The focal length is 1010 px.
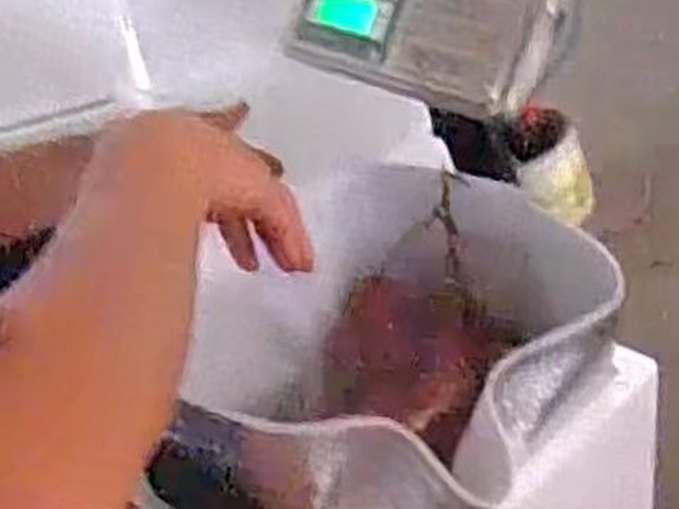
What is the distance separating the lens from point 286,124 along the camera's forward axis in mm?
1207

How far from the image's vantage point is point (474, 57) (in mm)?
685

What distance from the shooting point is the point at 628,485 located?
0.82m

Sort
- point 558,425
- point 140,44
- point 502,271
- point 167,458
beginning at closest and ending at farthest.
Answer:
point 167,458 < point 558,425 < point 502,271 < point 140,44

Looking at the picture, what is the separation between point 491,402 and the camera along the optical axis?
25.41 inches

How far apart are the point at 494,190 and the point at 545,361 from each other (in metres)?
0.20

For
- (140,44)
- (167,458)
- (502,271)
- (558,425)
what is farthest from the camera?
(140,44)

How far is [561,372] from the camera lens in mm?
689

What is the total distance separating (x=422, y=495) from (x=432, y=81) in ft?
0.94

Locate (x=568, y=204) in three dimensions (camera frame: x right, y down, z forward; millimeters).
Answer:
(201, -44, 875)

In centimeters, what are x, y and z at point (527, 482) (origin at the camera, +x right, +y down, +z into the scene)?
(13.7, 16.6, 73.0)

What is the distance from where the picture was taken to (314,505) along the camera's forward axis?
0.61 m

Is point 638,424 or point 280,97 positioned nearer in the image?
point 638,424

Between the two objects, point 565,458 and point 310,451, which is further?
point 565,458

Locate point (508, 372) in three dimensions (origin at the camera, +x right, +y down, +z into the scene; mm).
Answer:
(111, 77, 655)

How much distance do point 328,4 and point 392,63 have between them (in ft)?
0.30

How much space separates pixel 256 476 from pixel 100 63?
2.167 feet

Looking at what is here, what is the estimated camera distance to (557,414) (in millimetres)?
734

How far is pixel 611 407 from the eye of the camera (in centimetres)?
78.3

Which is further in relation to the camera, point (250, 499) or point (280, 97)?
point (280, 97)

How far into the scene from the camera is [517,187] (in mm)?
833

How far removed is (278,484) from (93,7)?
2.235ft

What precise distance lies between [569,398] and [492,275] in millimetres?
144
